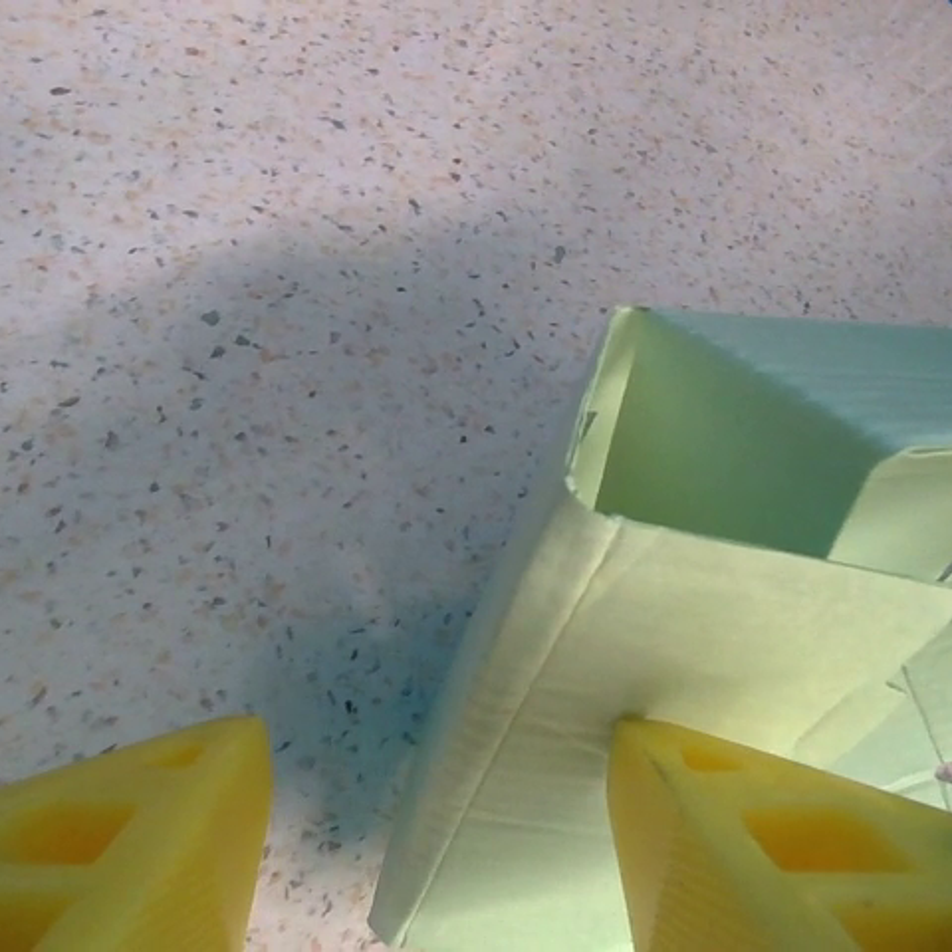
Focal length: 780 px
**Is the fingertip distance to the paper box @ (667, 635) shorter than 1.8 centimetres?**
Nope.

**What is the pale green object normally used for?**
Holding or packaging things

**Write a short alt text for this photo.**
A yellow two-fingered gripper reaches toward an open pale green box on a speckled surface.

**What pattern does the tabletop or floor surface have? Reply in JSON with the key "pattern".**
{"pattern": "speckled"}

